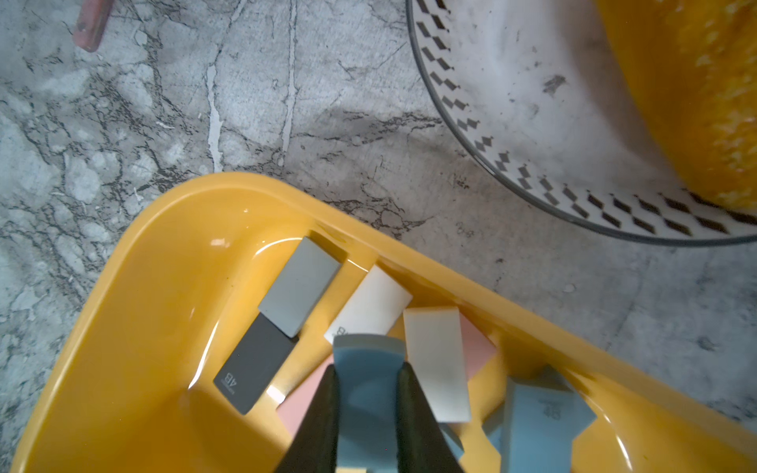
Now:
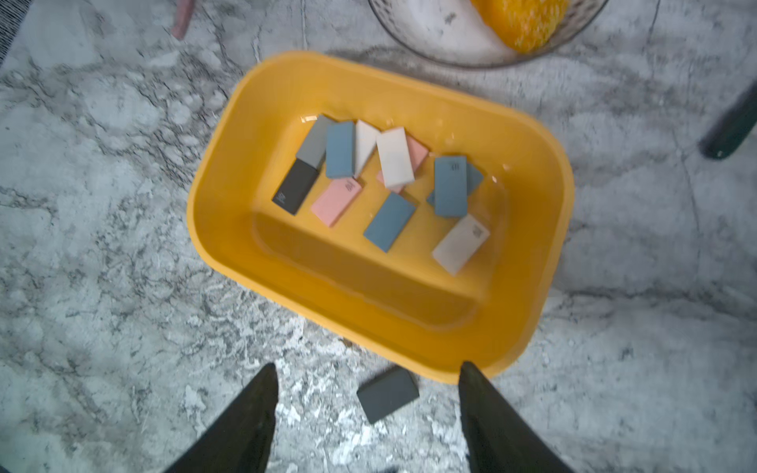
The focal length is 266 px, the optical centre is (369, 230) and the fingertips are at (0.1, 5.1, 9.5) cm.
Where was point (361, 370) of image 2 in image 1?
out of view
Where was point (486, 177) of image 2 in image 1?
[598, 417]
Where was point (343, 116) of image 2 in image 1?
[347, 247]
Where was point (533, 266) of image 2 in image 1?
out of view
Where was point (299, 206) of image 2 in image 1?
[255, 401]
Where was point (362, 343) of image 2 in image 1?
out of view
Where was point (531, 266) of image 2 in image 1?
out of view
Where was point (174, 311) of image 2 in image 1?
out of view
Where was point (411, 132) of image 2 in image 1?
[471, 311]
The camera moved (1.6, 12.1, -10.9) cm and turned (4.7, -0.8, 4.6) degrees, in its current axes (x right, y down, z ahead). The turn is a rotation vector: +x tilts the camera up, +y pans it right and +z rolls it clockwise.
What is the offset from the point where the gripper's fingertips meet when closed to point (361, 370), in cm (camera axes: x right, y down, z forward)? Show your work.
In image 1: out of view, so can't triangulate
Estimated depth ≈ 22.3 cm
Right of the camera ≈ -0.7 cm
Down from the camera ≈ 11.0 cm
Offset = (right, down, depth) - fingertips = (-0.7, 11.0, 22.3) - (0.1, 5.1, 9.5) = (-0.8, 5.9, 12.8) cm
If I closed now, would that point be between the fingertips? no
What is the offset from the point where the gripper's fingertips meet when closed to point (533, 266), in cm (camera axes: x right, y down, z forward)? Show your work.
In image 1: out of view, so can't triangulate
Estimated depth ≈ 16.7 cm
Right of the camera = (x - centre x) · depth / focal length = (533 - 369) · 16.7 / 266 = 10.3 cm
Down from the camera = (y - centre y) · depth / focal length = (266 - 230) · 16.7 / 266 = 2.3 cm
Offset = (right, down, depth) - fingertips = (10.3, 2.3, 16.7) - (0.1, 5.1, 9.5) = (10.2, -2.8, 7.2) cm
If I closed now, would that point be between the fingertips? no
